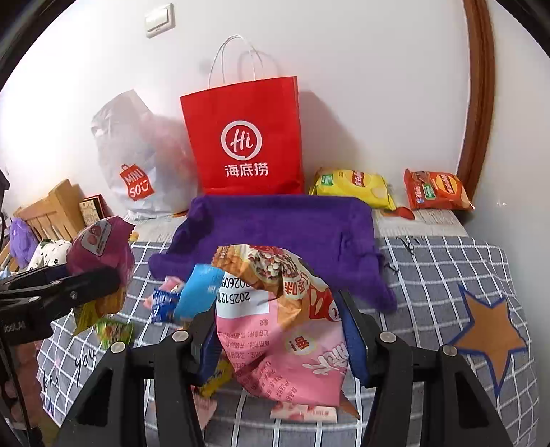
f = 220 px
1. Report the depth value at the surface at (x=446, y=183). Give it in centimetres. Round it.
42 centimetres
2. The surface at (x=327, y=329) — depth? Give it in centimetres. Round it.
8 centimetres
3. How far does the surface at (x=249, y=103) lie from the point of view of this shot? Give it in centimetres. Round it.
36 centimetres
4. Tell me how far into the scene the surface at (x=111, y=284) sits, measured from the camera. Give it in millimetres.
113 millimetres
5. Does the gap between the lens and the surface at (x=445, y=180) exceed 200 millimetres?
Yes
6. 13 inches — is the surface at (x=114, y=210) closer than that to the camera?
No
